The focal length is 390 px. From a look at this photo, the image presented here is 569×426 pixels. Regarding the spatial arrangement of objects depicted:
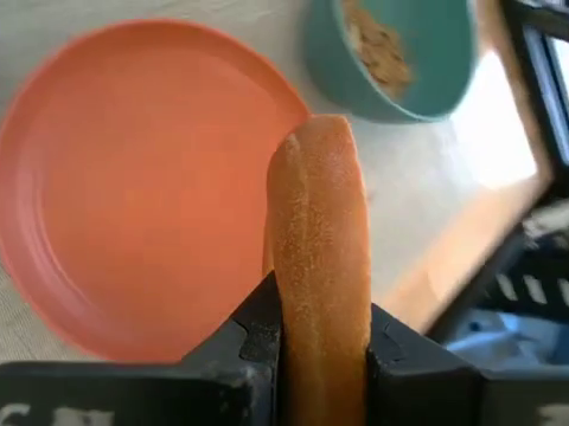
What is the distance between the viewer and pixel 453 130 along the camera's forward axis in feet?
1.428

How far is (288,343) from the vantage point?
0.231ft

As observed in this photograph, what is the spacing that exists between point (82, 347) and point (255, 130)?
166mm

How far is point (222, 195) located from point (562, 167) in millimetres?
526

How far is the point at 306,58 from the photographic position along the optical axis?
294mm

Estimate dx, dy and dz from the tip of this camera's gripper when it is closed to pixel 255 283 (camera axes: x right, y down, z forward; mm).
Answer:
(-23, 28, 151)

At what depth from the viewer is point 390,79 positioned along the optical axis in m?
0.323

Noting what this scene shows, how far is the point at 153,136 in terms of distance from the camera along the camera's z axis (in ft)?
0.729

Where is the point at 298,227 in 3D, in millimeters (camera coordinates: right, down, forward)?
(3, 3, 75)

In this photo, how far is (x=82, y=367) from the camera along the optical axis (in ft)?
0.113

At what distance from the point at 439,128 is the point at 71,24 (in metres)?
0.355

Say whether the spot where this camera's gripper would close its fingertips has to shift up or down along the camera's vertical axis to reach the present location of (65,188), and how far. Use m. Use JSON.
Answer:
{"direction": "up", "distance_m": 0.033}

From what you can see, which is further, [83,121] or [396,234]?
[396,234]

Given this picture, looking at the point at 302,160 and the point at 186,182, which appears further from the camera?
the point at 186,182

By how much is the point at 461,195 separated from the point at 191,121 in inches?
12.92

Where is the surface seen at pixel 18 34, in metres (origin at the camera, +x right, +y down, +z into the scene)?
(-0.142, -0.095, 0.195)

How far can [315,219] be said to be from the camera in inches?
2.91

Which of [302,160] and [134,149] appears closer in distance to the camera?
[302,160]

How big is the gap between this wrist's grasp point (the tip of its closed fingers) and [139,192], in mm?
143

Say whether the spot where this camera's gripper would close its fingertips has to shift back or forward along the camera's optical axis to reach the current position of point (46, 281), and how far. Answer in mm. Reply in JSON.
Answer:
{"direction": "forward", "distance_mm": 65}

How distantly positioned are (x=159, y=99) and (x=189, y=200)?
62mm

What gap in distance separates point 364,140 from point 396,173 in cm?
5.1

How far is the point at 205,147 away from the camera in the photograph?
0.243 m

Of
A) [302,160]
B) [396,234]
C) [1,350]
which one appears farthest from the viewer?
[396,234]

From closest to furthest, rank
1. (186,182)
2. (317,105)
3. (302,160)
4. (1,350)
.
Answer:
(302,160)
(1,350)
(186,182)
(317,105)

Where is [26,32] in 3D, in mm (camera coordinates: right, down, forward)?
(-139, -97, 197)

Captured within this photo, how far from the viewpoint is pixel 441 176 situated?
418 mm
